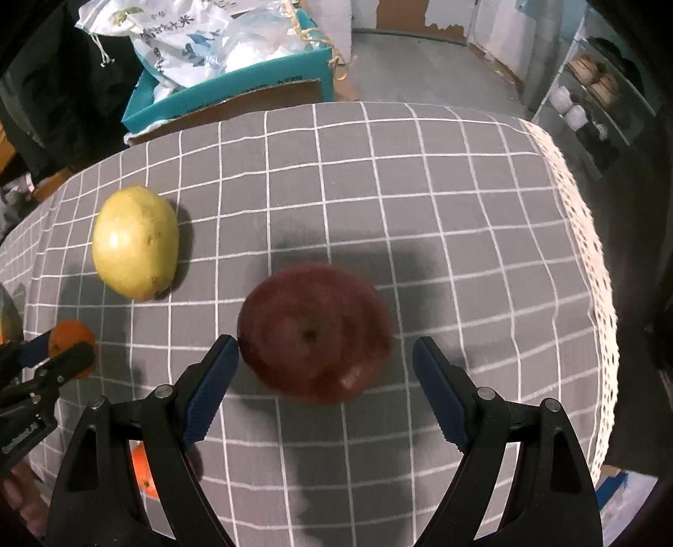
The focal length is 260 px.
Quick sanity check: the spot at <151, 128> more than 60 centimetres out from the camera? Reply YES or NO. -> NO
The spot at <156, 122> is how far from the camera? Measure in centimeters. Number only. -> 29
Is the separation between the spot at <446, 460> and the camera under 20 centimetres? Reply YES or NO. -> YES
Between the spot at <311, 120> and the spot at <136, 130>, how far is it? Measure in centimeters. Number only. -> 33
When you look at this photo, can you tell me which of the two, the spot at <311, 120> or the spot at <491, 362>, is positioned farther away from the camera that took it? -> spot at <311, 120>
